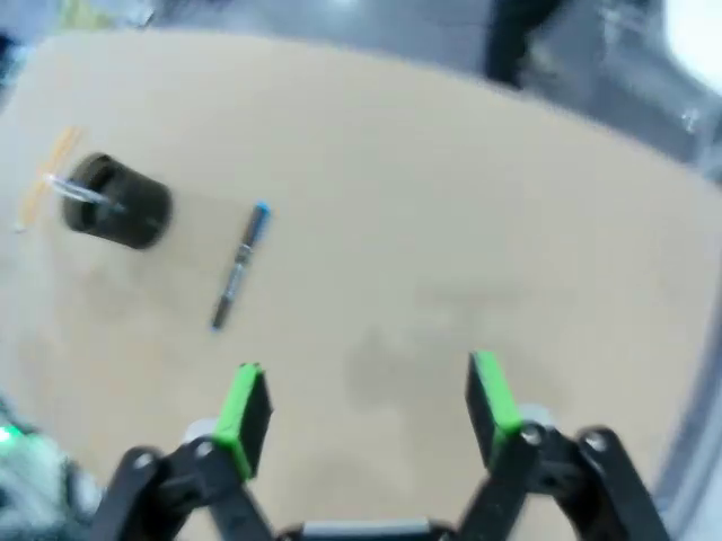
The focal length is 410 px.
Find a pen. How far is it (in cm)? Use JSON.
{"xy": [262, 213], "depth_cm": 38.7}
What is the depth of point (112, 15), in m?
1.489
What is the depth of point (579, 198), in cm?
35.2
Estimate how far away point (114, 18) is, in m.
1.477
